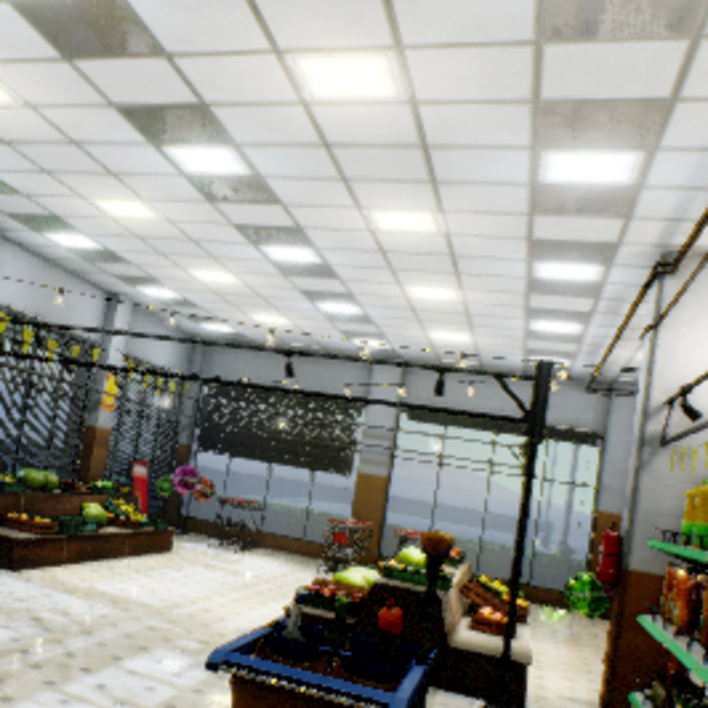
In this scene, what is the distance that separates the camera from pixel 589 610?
34.7ft

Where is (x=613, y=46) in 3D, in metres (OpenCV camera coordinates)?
(1.55, -1.95, 6.06)

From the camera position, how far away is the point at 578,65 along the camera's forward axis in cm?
632

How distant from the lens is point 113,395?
52.2 ft

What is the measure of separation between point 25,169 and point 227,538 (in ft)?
39.3

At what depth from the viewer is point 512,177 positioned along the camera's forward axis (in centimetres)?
849

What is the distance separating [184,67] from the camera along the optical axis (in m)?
6.72

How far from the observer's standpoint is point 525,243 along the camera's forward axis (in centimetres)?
1055

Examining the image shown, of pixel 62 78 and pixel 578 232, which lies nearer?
pixel 62 78

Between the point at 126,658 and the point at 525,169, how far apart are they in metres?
5.79

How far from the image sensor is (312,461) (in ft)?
68.9

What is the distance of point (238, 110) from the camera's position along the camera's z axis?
7.46m

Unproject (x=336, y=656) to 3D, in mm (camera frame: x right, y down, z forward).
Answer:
(-106, 1315, 3721)

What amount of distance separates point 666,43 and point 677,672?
468 centimetres

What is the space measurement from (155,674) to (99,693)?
0.96 meters

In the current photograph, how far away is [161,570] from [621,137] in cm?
971

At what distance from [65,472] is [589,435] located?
37.3 ft

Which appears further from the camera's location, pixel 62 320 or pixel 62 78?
pixel 62 320

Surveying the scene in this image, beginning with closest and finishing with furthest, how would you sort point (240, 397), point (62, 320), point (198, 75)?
point (198, 75)
point (62, 320)
point (240, 397)

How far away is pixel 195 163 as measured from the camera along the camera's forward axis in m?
8.88

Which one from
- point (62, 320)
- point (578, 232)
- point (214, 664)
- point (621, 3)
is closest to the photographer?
point (214, 664)

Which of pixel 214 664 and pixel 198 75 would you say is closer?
pixel 214 664

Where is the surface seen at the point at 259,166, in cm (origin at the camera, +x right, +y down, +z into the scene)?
(-104, -191, 879)
